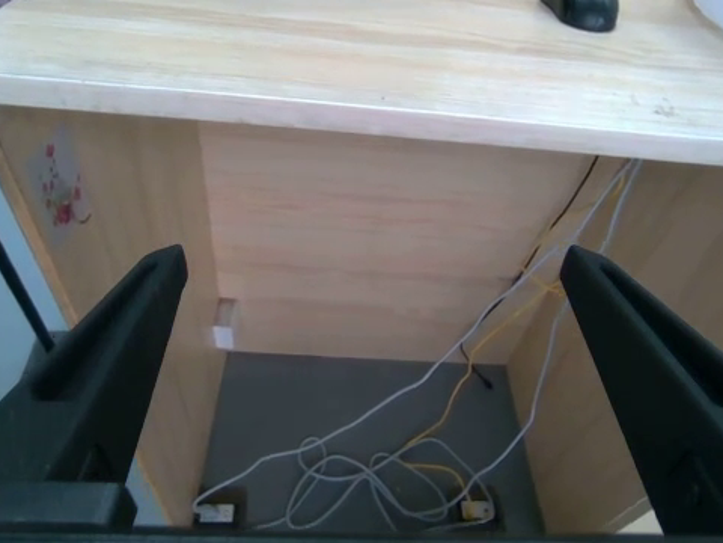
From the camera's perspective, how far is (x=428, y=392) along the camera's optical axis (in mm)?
1226

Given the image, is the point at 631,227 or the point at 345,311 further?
the point at 345,311

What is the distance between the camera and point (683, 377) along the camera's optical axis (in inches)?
3.60

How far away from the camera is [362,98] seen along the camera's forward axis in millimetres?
309

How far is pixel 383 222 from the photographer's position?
38.01 inches

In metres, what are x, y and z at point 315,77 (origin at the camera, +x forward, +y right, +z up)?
(0.322, -0.030, 0.124)

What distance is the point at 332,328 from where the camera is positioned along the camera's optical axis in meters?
1.200

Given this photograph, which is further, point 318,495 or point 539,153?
point 318,495

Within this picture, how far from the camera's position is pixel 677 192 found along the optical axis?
76.8 centimetres

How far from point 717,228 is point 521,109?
535 mm

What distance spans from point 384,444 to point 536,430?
34.4 cm

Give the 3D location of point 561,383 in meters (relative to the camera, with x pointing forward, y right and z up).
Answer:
(1.053, 0.412, -0.235)

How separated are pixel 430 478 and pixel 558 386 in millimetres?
341

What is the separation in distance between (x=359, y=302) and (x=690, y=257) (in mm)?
629

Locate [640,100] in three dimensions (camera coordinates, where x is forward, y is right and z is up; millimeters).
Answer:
(352, 190, 117)

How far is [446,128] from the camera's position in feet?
1.027

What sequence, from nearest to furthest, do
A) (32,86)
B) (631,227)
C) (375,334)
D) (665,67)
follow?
(32,86) → (665,67) → (631,227) → (375,334)

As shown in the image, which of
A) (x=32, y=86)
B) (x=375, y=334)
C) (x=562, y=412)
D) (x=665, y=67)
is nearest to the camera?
(x=32, y=86)

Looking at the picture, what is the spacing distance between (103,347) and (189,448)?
920 millimetres

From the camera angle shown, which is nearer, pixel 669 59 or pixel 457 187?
pixel 669 59

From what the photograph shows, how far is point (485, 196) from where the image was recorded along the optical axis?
93.1 cm

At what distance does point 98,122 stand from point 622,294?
488 mm

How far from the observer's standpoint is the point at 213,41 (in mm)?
345
